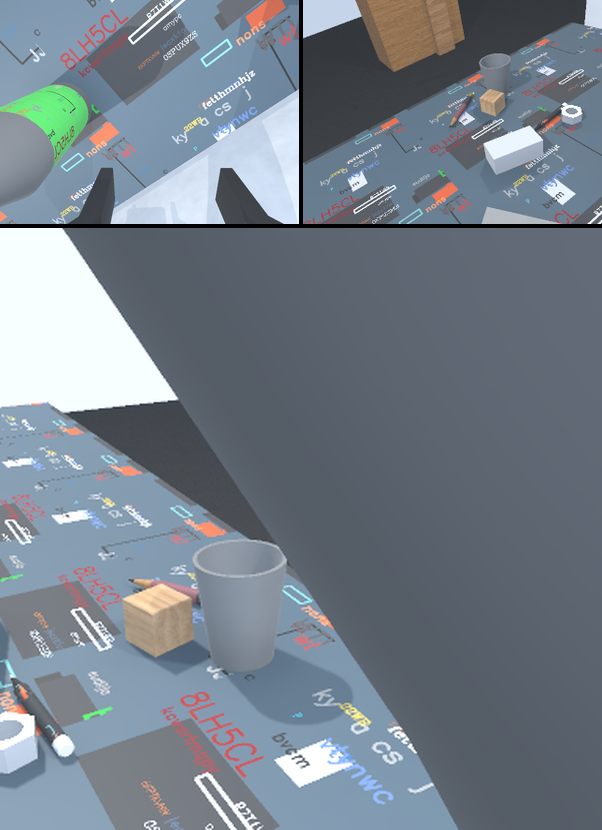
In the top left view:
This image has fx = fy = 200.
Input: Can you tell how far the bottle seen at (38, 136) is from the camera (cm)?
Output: 13.9
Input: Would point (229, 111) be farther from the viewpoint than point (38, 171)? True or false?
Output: true
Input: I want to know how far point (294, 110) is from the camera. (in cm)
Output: 31.2
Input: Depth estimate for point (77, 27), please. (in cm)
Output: 21.8
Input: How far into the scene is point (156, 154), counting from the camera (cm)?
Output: 27.3
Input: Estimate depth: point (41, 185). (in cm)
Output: 29.2
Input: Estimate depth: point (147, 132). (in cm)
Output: 26.1
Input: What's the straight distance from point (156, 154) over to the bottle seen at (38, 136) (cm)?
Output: 16.6
